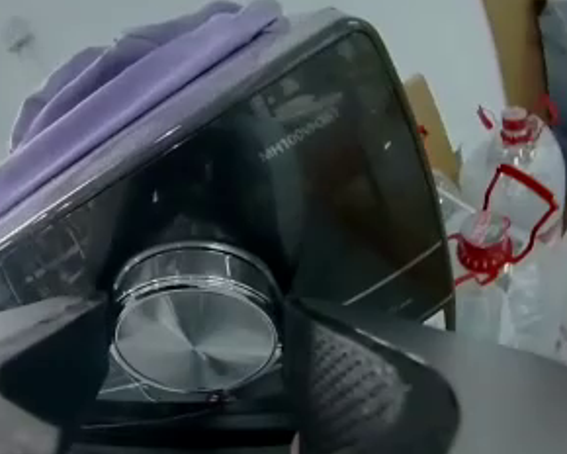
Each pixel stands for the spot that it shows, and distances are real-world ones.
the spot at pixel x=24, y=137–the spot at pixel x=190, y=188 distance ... 22.6 cm
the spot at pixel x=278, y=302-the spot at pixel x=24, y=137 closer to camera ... the spot at pixel x=278, y=302
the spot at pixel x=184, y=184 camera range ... 8.6 cm
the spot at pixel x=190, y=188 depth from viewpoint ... 8.8 cm
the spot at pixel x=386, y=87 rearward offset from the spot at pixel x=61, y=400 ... 2.5 cm
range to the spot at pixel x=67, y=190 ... 8.0 cm
